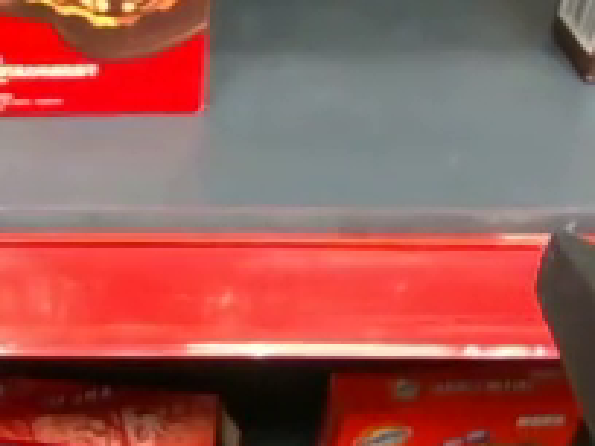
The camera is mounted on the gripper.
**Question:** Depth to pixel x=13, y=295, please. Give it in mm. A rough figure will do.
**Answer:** 288 millimetres

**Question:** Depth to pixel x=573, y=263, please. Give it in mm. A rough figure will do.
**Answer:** 123 millimetres

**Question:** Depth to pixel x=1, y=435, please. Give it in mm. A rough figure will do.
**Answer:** 579 millimetres

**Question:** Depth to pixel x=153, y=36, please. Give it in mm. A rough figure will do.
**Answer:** 325 millimetres

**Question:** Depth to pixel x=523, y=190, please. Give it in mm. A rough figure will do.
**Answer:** 330 millimetres

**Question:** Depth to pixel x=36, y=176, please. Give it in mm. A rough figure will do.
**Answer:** 306 millimetres

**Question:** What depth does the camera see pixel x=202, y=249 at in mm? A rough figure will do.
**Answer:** 296 millimetres

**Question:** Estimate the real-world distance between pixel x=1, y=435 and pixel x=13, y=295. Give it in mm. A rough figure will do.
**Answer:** 327 millimetres

